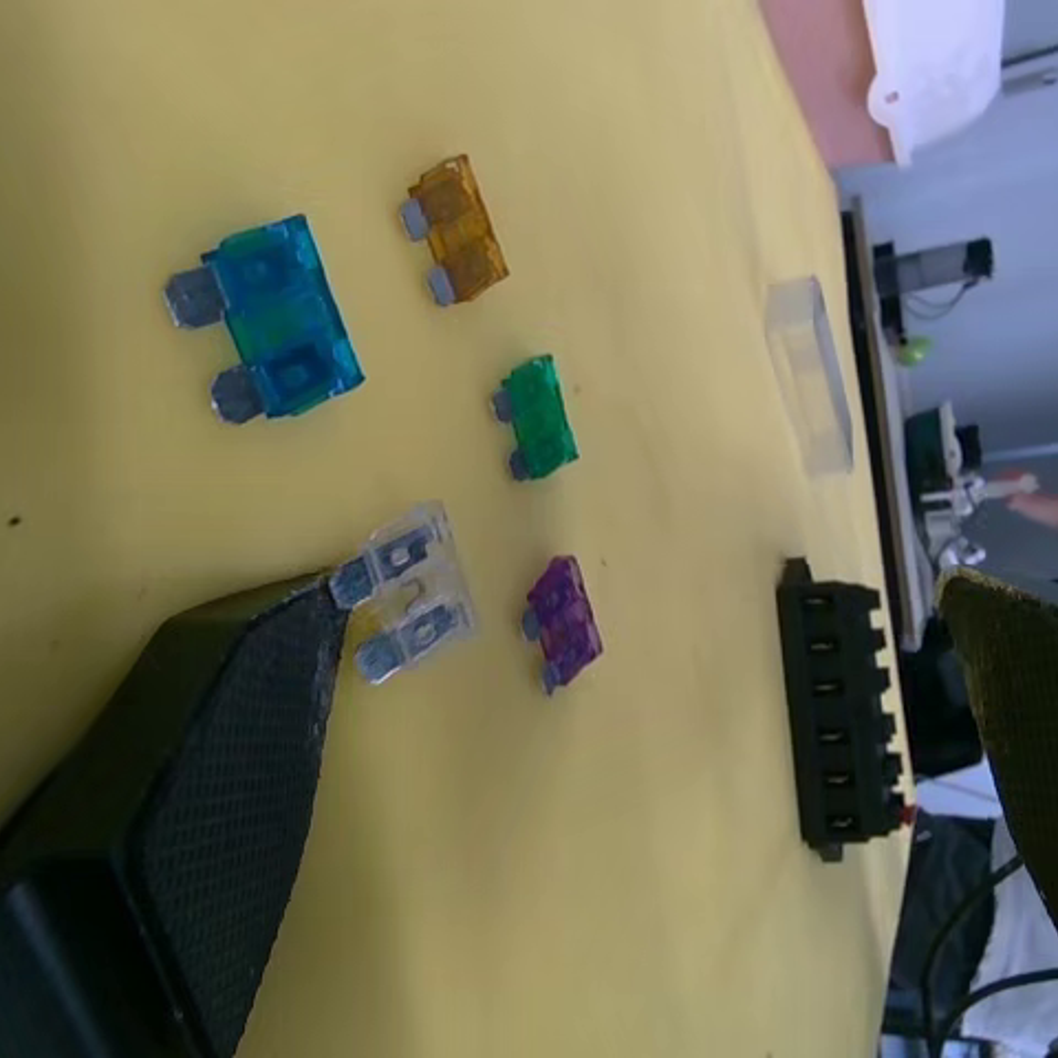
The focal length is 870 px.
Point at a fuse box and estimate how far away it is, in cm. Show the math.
Location: (840, 708)
Edges: (828, 581), (859, 843)
Apparent span = sqrt((859 - 828)^2 + (843 - 581)^2) = 264 px
Physical span: about 9.0 cm
Distance = focal length * physical span / apparent span = 870 * 9.0 / 264 = 29.7 cm
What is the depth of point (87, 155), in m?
0.074
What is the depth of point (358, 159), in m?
0.111
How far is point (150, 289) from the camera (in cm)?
7.9
